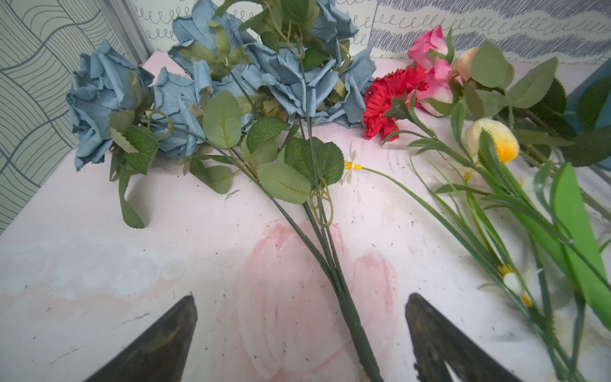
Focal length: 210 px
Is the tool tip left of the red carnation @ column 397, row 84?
Yes
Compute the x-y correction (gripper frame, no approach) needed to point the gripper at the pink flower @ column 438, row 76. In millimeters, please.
149 millimeters to the right / 82 millimeters up
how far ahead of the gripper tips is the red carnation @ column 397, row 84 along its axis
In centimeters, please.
15.6 centimeters
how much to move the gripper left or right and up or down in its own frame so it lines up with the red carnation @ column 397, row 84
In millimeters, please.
90 millimeters to the right / 77 millimeters up
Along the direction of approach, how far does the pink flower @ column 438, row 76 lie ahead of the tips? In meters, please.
0.196 meters
